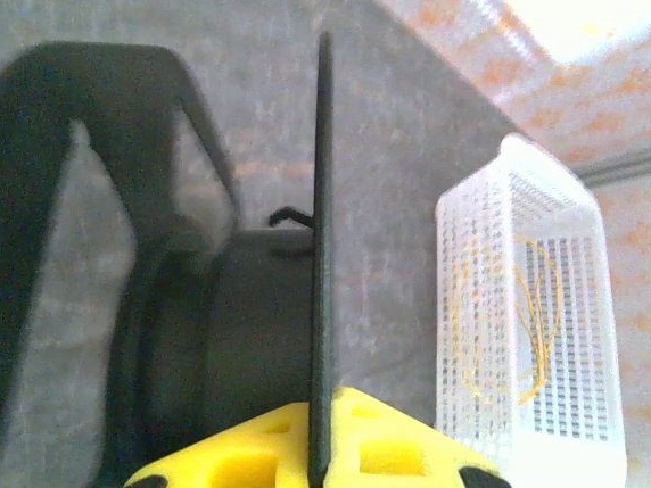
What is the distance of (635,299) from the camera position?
73.9 cm

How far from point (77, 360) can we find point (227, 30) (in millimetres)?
269

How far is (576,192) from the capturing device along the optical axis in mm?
548

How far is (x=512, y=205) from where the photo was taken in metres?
0.56

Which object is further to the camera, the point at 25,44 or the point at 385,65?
the point at 385,65

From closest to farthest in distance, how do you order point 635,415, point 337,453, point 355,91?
1. point 337,453
2. point 355,91
3. point 635,415

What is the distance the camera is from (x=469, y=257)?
445mm

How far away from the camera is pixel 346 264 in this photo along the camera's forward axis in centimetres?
40.7

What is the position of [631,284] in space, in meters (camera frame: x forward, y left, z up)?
(0.750, -0.512, -0.069)

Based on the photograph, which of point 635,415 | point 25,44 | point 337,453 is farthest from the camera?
point 635,415

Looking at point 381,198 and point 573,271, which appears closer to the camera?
point 381,198

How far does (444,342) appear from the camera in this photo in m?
0.46

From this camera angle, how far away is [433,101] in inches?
21.82

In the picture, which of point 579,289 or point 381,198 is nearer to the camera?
point 381,198

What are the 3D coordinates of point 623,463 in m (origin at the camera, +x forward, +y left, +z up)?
(0.502, -0.337, -0.249)

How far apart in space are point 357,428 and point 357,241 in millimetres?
353

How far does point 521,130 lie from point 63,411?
725 mm

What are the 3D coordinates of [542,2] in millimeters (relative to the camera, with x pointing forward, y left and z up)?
(504, -242, 269)

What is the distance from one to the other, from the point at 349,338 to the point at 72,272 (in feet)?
0.75

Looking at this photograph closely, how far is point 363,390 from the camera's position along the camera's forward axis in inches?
15.61

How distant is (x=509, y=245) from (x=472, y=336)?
0.302 ft

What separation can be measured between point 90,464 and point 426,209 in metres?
0.39

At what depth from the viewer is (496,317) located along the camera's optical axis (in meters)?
0.40
